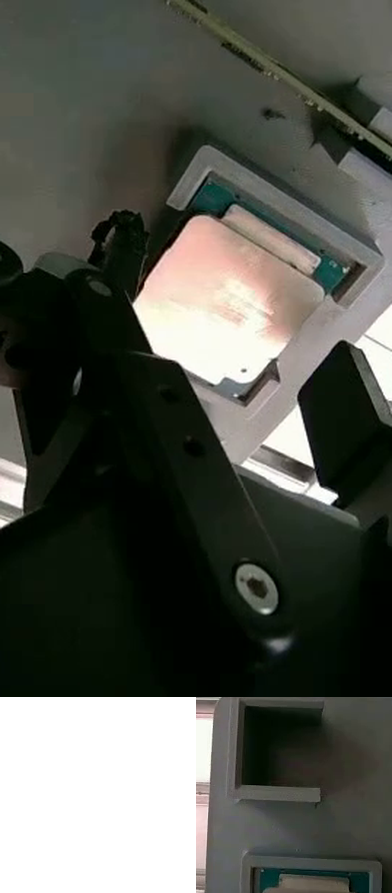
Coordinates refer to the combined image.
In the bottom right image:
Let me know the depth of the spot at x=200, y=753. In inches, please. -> 7.2
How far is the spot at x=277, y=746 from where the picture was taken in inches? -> 6.9
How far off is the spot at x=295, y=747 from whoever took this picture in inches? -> 6.9
